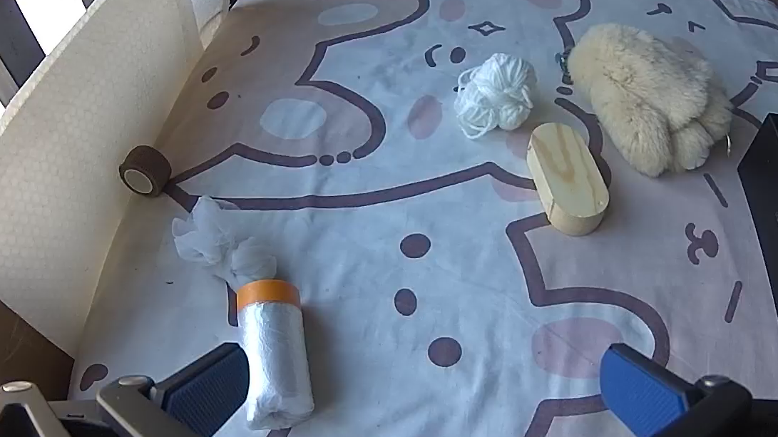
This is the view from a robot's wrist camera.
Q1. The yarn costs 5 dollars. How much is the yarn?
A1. 5 dollars

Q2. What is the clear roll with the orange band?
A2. It looks like a roll of thin plastic bags.

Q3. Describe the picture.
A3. An open gripper faces a patterned cloth holding a roll of plastic bags, a brown tape roll, white yarn, a wooden block and a fluffy beige item.

Q4. Please work out how wide the white yarn ball at pixel [495, 93] is.
A4. ~6.9 cm.

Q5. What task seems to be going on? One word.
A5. Picking

